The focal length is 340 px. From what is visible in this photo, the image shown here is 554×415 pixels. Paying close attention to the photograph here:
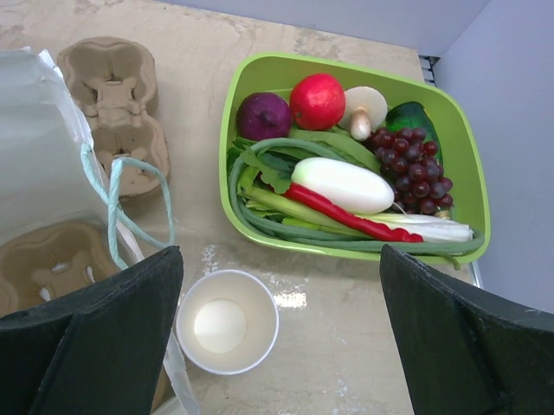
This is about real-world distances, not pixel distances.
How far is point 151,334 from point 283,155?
33.8 cm

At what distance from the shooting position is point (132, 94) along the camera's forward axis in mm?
442

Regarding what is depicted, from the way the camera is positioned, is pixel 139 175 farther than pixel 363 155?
No

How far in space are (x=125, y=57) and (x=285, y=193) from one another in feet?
0.880

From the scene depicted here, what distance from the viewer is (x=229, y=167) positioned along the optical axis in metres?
0.394

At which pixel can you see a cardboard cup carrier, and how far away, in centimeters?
[48,260], 35.3 centimeters

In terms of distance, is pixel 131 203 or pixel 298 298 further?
pixel 298 298

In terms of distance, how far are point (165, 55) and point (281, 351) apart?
1.497 feet

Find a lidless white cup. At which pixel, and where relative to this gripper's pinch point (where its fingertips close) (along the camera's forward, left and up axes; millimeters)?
(227,322), offset (242, 64, -109)

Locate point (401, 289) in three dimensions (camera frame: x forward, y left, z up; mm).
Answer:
(122, -42, -27)

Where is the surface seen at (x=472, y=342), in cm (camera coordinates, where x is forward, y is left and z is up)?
(7.6, -4.2, -2.9)

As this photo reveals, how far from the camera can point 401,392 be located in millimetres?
419

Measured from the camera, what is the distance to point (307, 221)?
414 mm

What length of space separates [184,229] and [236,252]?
7.1 cm

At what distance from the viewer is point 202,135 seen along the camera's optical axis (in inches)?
18.95

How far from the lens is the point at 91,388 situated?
7.8 centimetres

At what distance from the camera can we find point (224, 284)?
1.146ft

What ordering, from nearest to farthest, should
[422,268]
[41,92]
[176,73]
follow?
[422,268]
[41,92]
[176,73]

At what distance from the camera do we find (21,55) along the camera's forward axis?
0.177 meters
